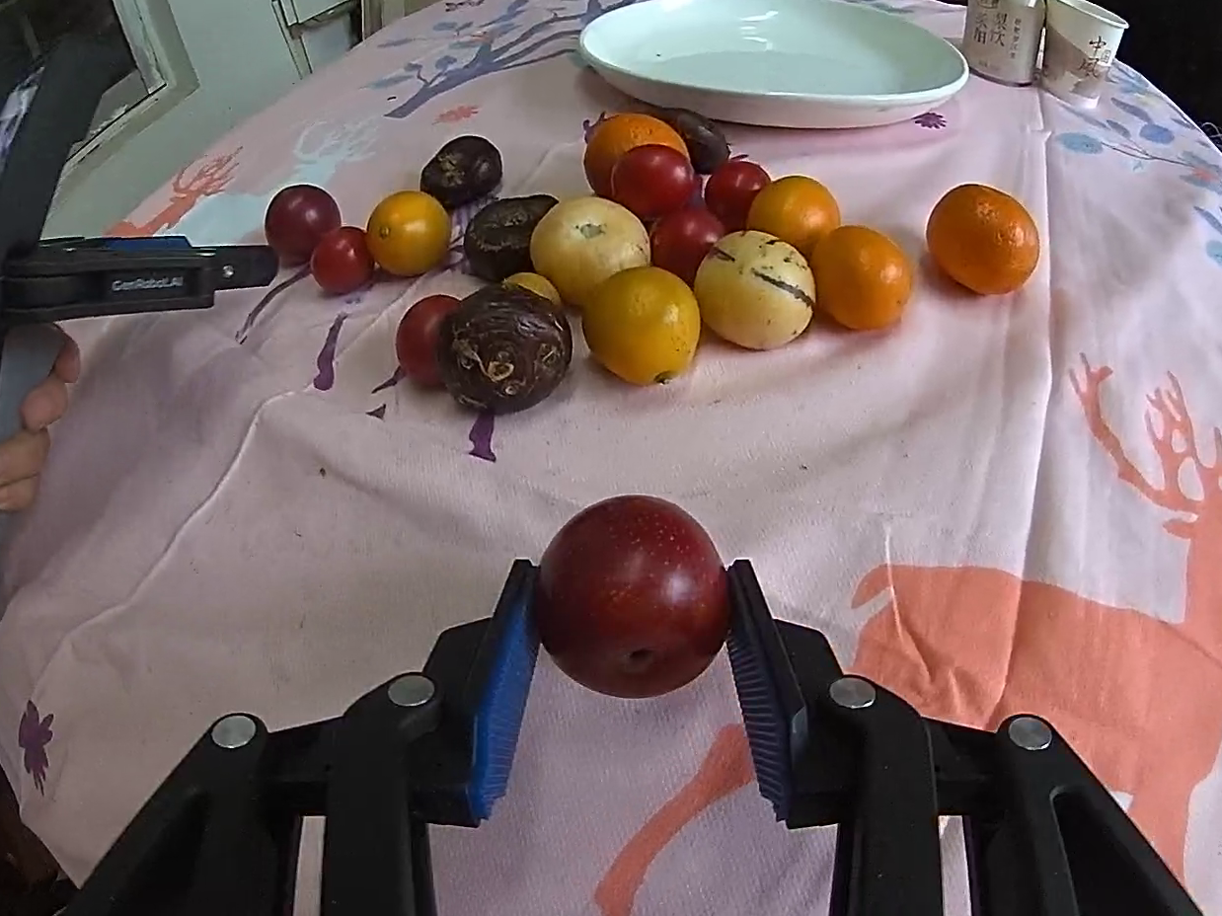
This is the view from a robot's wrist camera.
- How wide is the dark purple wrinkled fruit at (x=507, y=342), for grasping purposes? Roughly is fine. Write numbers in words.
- four centimetres
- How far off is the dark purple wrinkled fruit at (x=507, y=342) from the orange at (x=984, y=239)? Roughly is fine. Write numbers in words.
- seventeen centimetres
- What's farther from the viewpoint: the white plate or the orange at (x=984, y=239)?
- the white plate
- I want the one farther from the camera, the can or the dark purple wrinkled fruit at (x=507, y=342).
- the can
